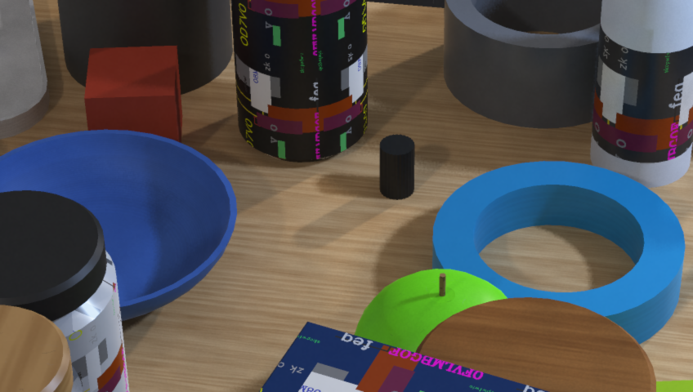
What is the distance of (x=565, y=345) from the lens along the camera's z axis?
64.5 centimetres

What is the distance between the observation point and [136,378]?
2.760ft

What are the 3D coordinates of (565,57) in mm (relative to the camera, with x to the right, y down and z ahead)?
(107, -67, 954)

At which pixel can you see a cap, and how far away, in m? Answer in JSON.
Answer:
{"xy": [396, 167], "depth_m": 0.924}

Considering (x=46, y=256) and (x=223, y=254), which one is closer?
(x=46, y=256)

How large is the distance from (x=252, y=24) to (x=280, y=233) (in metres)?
0.098

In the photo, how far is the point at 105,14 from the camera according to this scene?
97.5cm

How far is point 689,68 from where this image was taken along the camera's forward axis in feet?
2.967

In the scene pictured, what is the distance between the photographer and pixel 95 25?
0.982 m

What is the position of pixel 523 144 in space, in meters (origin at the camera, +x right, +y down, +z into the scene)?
(0.087, -0.025, 0.969)

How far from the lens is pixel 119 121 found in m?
0.941

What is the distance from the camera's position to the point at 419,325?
2.526ft

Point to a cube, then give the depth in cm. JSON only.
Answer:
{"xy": [135, 91], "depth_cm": 93.6}

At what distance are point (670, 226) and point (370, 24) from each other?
0.246 m

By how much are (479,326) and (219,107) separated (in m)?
0.373

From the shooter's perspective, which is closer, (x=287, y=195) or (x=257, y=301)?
(x=257, y=301)

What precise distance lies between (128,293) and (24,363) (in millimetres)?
232

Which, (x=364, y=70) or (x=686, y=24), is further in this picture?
(x=364, y=70)

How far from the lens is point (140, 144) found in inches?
36.56
